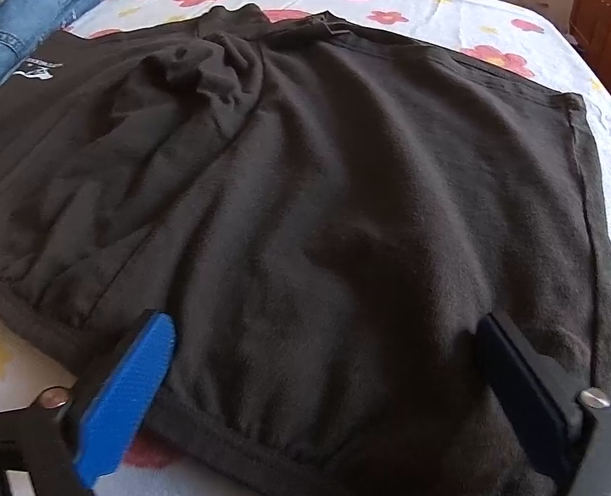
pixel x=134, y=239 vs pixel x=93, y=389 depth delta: 7 cm.
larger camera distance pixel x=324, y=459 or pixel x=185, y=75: Pixel x=185, y=75.
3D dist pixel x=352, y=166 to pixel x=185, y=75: 11 cm.
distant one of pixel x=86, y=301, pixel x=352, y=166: Pixel x=352, y=166.
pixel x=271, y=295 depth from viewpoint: 13 cm.
